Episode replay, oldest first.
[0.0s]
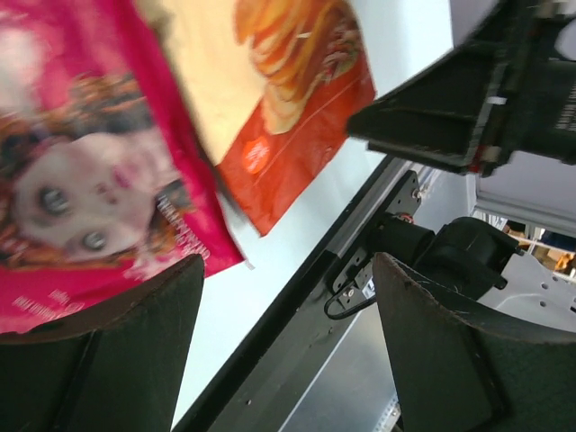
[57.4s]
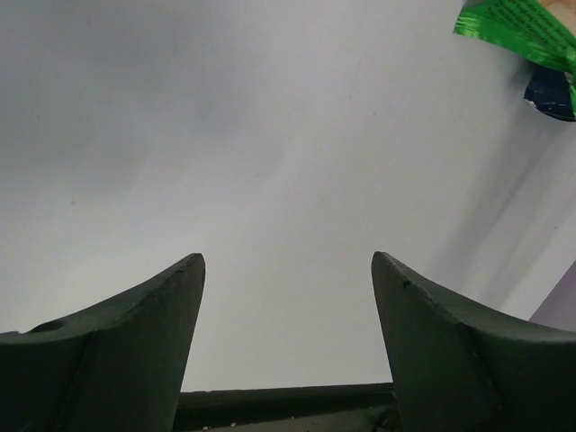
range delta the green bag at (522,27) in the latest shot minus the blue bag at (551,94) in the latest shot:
-3.3 in
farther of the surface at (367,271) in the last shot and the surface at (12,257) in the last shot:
The surface at (367,271) in the last shot
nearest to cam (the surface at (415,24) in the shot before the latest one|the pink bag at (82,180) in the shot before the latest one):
The pink bag at (82,180) in the shot before the latest one
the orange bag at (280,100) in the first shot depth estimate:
9.6 in
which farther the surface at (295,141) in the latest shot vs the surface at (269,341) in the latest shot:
The surface at (269,341) in the latest shot
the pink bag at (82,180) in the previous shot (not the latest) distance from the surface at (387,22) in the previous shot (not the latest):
13.2 in
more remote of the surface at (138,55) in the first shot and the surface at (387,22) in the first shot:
The surface at (387,22) in the first shot
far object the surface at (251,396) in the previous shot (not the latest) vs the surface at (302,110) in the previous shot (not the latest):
The surface at (251,396) in the previous shot (not the latest)
